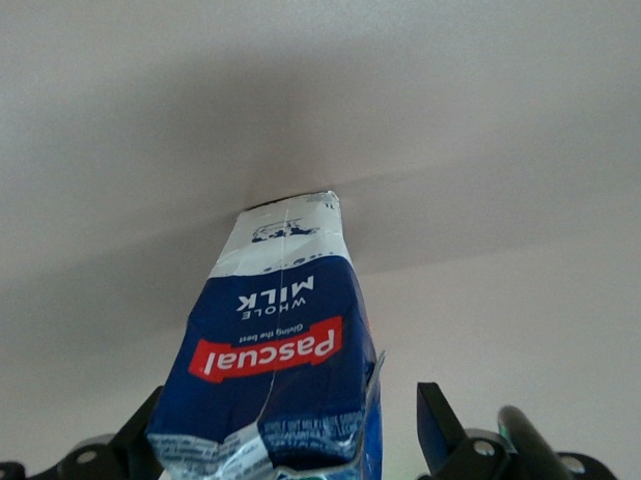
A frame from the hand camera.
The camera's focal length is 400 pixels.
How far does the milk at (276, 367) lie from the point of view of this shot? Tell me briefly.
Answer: In this image, the depth of the milk at (276, 367) is roughly 13.3 centimetres.
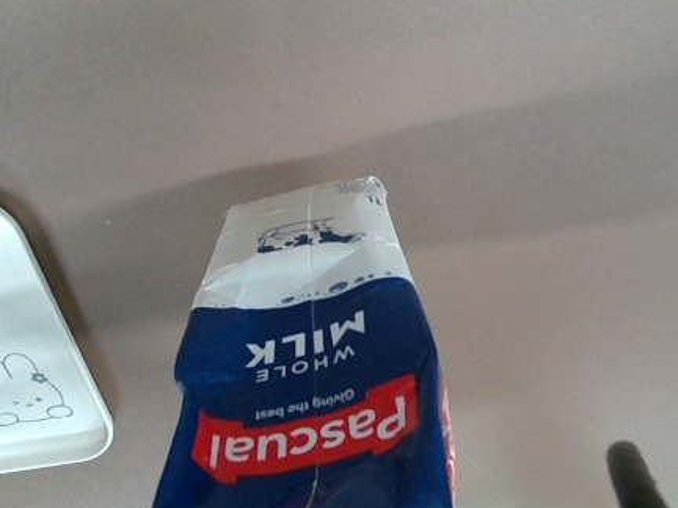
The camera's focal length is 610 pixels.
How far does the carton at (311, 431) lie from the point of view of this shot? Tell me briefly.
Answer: In this image, the depth of the carton at (311, 431) is roughly 13.2 centimetres.
